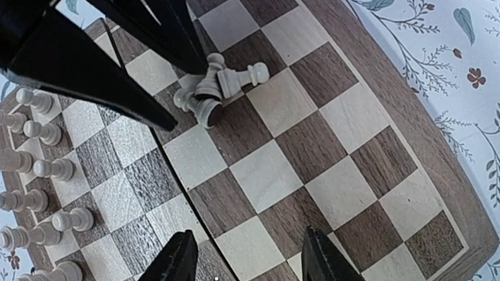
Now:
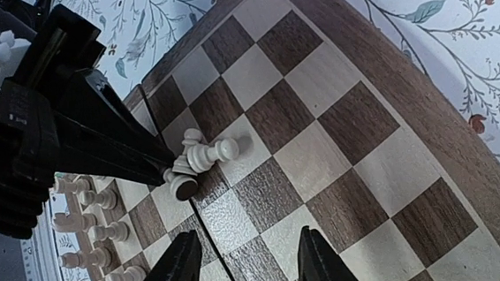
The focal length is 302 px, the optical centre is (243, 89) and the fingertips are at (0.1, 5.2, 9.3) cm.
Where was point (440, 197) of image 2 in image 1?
[388, 141]
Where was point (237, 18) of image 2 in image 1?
out of view
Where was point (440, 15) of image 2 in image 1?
[390, 8]
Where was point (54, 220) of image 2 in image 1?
out of view
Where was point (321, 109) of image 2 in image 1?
[292, 59]
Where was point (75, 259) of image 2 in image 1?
[13, 199]
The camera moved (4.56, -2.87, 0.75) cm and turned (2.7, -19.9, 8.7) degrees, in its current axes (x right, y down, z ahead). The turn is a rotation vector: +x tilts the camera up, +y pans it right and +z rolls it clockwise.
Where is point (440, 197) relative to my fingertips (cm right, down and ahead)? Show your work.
Same point in image 1: (388, 141)
Lens distortion: too large to triangulate
Estimated depth ≈ 10.8 cm
Right of the camera ≈ 8.7 cm
Down from the camera ≈ 4.8 cm
From the fingertips = (right, down, depth) - fingertips = (8.7, 4.8, 10.8) - (0.1, 5.2, 9.3) = (8.6, -0.4, 1.5) cm
Would closing now pinch that exact spot? no
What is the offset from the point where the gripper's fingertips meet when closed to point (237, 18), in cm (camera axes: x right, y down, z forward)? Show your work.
Same point in image 1: out of view, so can't triangulate
Estimated depth ≈ 19.3 cm
Right of the camera = (x - centre x) × depth / focal length = (237 - 243) × 19.3 / 302 = -0.4 cm
Down from the camera = (y - centre y) × depth / focal length = (18 - 89) × 19.3 / 302 = -4.5 cm
From the fingertips = (right, down, depth) - fingertips = (-0.4, -4.5, 19.3) - (0.1, 5.2, 9.3) = (-0.5, -9.7, 10.0) cm
Would closing now pinch that exact spot? no
